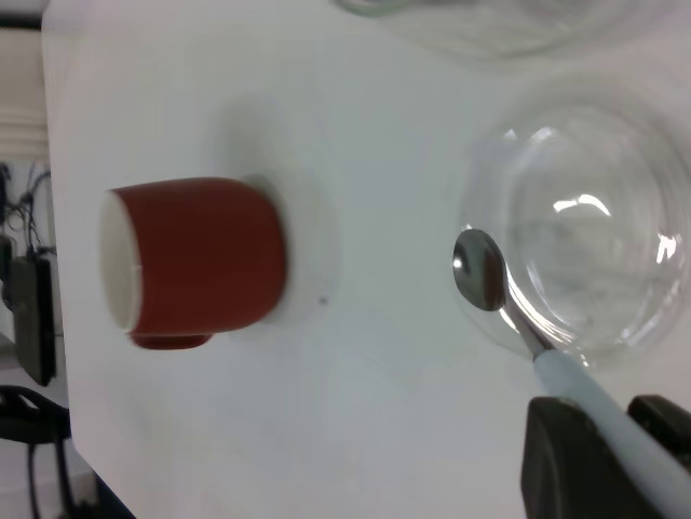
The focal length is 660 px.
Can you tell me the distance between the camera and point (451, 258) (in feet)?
0.875

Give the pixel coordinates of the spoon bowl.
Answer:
(481, 270)

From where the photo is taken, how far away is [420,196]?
0.912 ft

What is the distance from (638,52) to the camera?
0.631 feet

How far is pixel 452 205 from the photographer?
263mm

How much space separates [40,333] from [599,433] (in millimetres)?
1324

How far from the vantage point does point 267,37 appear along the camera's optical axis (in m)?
0.369

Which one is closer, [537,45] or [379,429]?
[537,45]

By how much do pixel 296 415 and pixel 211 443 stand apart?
14.2cm

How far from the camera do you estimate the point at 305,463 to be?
1.261 ft

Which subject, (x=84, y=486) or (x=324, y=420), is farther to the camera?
(x=84, y=486)

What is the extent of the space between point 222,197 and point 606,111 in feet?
0.717

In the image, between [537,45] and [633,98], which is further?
[537,45]

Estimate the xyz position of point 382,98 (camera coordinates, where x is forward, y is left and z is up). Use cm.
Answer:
(29.2, -1.9, 7.4)

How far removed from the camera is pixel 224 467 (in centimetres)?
48.3

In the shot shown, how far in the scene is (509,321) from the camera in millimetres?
245

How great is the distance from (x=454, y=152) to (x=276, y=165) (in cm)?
14.2

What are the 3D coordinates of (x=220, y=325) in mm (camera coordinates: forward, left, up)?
(369, 67, -34)
